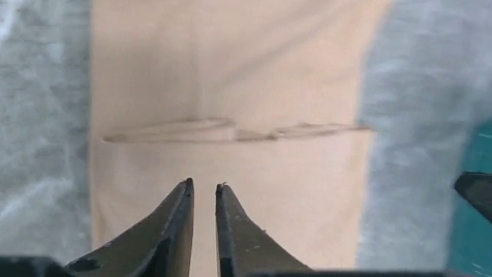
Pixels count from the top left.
What's the left-right separation from the fingertips to the tan cloth at pixel [239, 6]? Give it in metres. Tell me briefly. -> Maybe 0.016 m to the right.
In the direction the gripper is pointing, how far off is the tan cloth at pixel [239, 6]? Give it in metres. Tell me briefly. -> Around 0.165 m forward.
